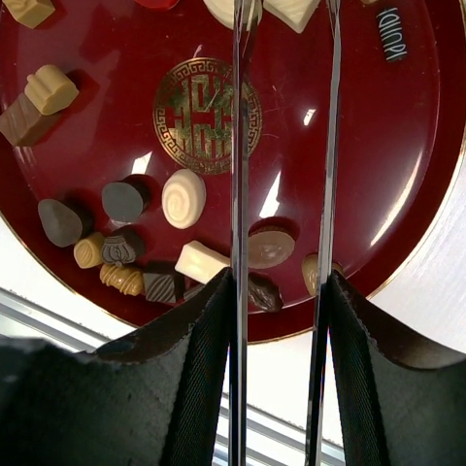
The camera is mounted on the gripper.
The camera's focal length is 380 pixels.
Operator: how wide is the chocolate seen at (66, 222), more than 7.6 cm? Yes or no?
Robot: no
